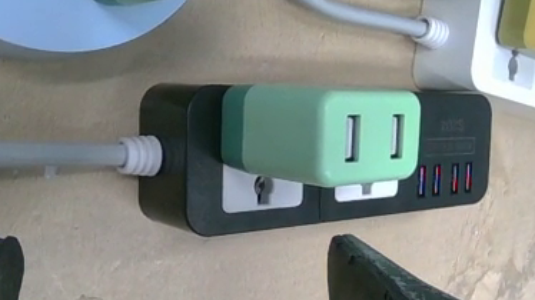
Question: Would moving the gripper leftward in the image take it from the green plug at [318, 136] toward the black power strip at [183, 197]?
[A] no
[B] yes
Answer: B

Question: For a vector drawn from the green plug to the black power strip in image coordinates, does its horizontal component point left or right?
[A] left
[B] right
Answer: A

